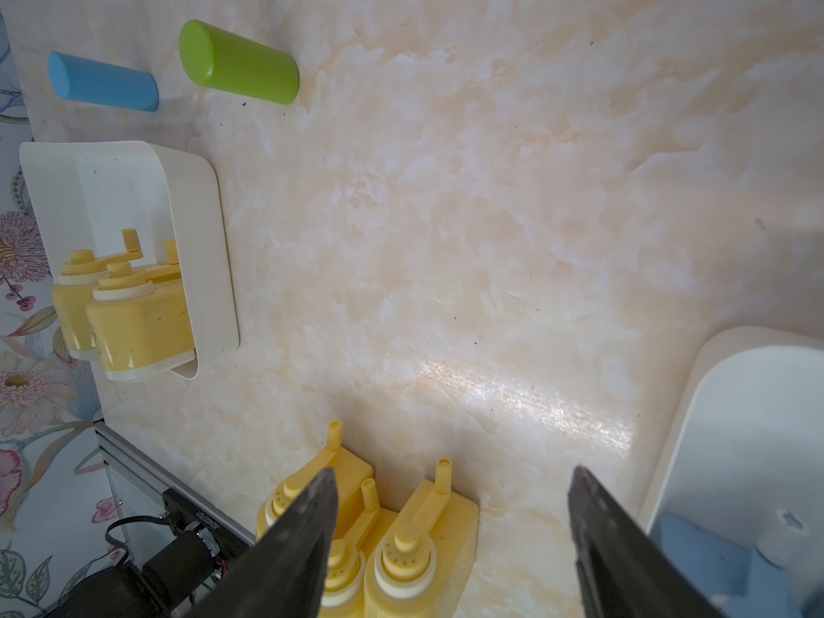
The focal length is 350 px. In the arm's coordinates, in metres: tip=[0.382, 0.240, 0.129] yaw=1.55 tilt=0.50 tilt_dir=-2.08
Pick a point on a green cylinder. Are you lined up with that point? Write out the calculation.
Green cylinder: pixel (228, 63)
Going straight down, the gripper lands at: (543, 346)
Offset right in the image ≈ -0.170 m
Offset up in the image ≈ 0.143 m
Image right, in the arm's axes = (cos(yaw), sin(yaw)) = (cos(1.55), sin(1.55)) = (0.021, 1.000)
Image up, in the arm's axes = (-sin(yaw), cos(yaw)) = (-1.000, 0.021)
Move = offset right * image right + offset up * image up = -0.170 * (0.021, 1.000) + 0.143 * (-1.000, 0.021) = (-0.147, -0.167) m
Target = tip + move = (0.382, 0.240) + (-0.147, -0.167) = (0.235, 0.073) m
Length of the move = sqrt((-0.147)^2 + (-0.167)^2) = 0.222 m
Lined up (within 0.02 m)? 0.222 >= 0.02, so no
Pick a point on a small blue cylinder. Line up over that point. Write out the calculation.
Small blue cylinder: pixel (84, 80)
Going straight down, the gripper lands at: (543, 346)
Offset right in the image ≈ -0.339 m
Offset up in the image ≈ 0.156 m
Image right, in the arm's axes = (cos(yaw), sin(yaw)) = (cos(1.55), sin(1.55)) = (0.021, 1.000)
Image up, in the arm's axes = (-sin(yaw), cos(yaw)) = (-1.000, 0.021)
Move = offset right * image right + offset up * image up = -0.339 * (0.021, 1.000) + 0.156 * (-1.000, 0.021) = (-0.163, -0.336) m
Target = tip + move = (0.382, 0.240) + (-0.163, -0.336) = (0.219, -0.096) m
Length of the move = sqrt((-0.163)^2 + (-0.336)^2) = 0.373 m
Lined up already (within 0.02 m)? 0.373 >= 0.02, so no
